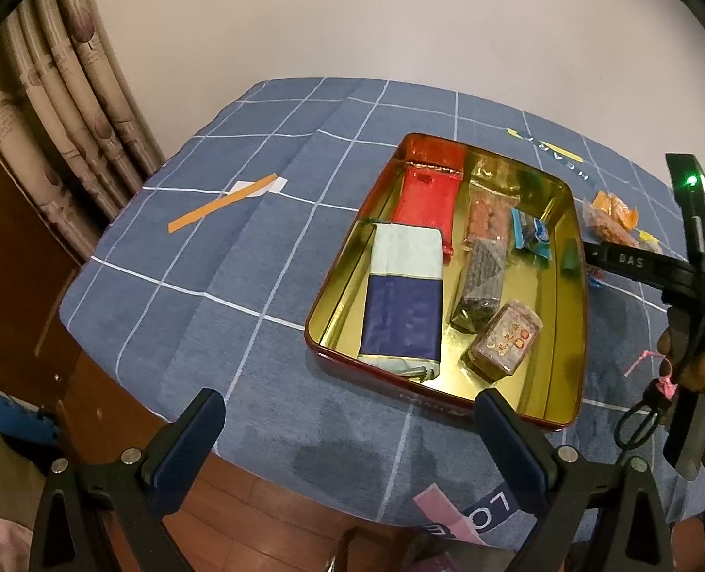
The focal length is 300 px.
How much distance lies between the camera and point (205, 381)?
0.197 meters

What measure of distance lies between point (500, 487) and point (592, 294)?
0.197 metres

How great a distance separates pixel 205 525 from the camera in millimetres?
533

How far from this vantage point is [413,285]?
20.8 cm

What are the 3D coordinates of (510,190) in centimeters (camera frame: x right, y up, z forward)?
(16.6, 10.4, 27.4)

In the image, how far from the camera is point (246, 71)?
0.505 m

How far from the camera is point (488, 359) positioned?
0.176m

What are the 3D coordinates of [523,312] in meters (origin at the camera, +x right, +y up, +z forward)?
(0.123, -0.017, 0.189)

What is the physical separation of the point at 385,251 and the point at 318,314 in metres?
0.078

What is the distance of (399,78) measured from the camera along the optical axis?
1.490ft

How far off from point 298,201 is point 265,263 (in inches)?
3.06

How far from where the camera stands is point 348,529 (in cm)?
54.1

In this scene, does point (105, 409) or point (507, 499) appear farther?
point (105, 409)

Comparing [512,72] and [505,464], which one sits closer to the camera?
[505,464]

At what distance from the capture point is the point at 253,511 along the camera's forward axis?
565 mm

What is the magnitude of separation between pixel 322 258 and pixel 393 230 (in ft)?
0.213

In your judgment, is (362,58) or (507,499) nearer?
(507,499)
